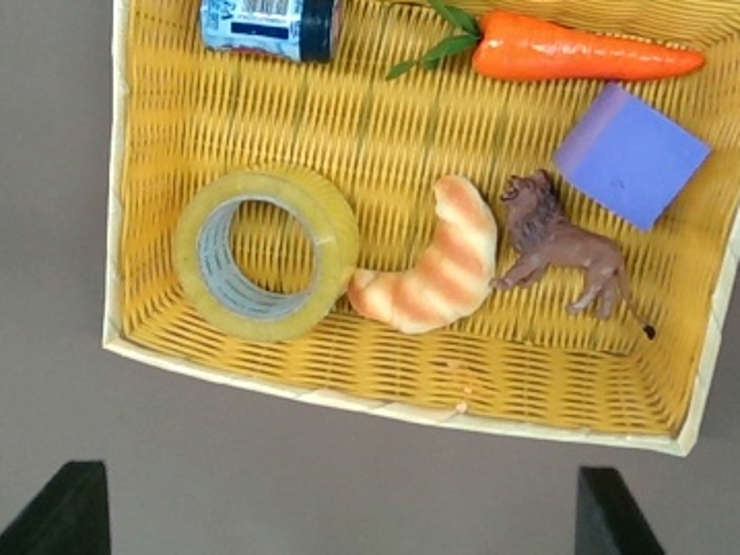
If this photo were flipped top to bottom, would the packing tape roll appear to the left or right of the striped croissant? left
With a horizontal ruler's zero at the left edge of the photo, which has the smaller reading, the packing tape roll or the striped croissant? the packing tape roll
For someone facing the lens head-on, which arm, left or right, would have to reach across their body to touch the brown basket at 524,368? right
